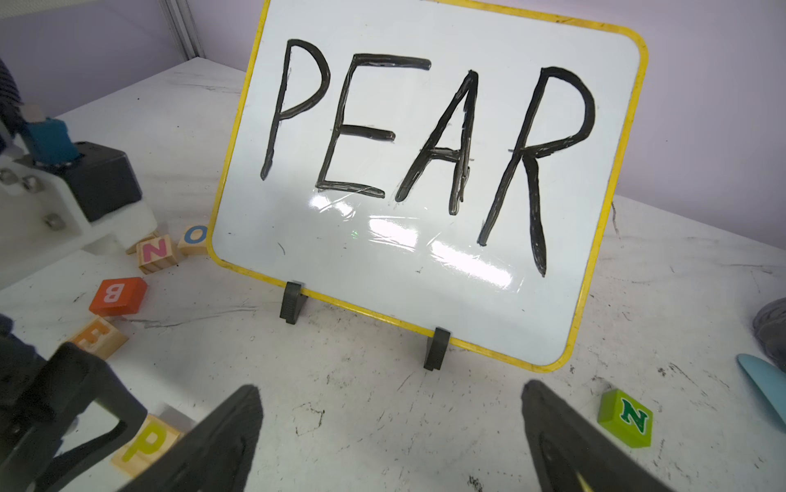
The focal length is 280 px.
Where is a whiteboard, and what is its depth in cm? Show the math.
Location: (389, 257)
Endpoints: (238, 111), (608, 206)
Apparent size = √((608 − 238)² + (206 − 111)²) = 382 px
True size ≈ 35.0 cm
Distance from the camera = focal length × true size / apparent size = 280 × 35.0 / 382 = 25.7 cm
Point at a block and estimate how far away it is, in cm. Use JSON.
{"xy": [623, 415], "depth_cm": 23.0}
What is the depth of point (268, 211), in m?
0.27
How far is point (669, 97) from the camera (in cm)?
37.0
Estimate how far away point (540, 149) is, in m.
0.24
